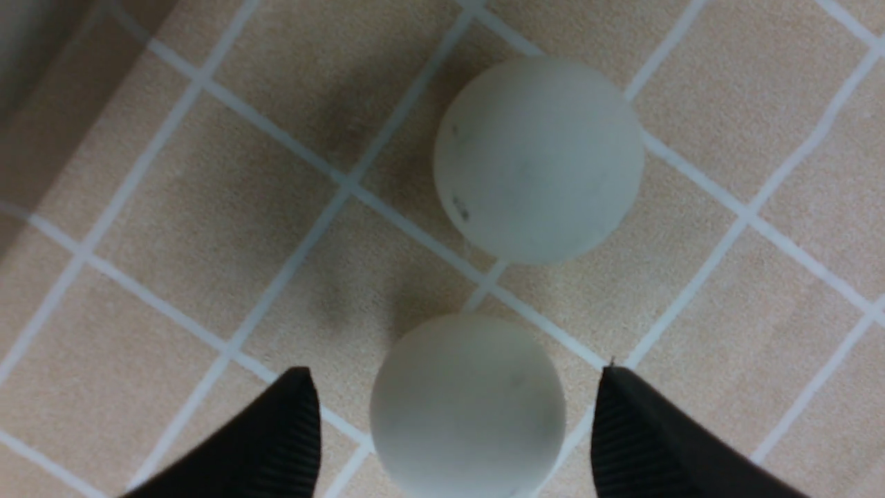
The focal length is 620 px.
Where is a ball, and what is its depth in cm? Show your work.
Pixel: (539, 153)
Endpoints: (433, 160), (644, 160)
Apparent span = 644 − 433 = 211 px
Actual span ≈ 3.8 cm
Depth = focal length × actual span ÷ apparent span = 620 × 3.8 ÷ 211 = 11.2 cm
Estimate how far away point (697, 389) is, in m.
0.145
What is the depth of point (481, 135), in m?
0.109
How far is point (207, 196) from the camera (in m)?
0.139
